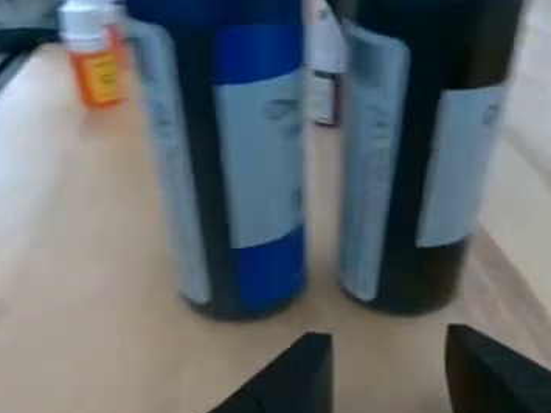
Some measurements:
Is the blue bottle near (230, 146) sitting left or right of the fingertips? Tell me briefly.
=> Relative to the end effector, the blue bottle near (230, 146) falls on the left.
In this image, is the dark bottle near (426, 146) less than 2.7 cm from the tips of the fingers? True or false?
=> False
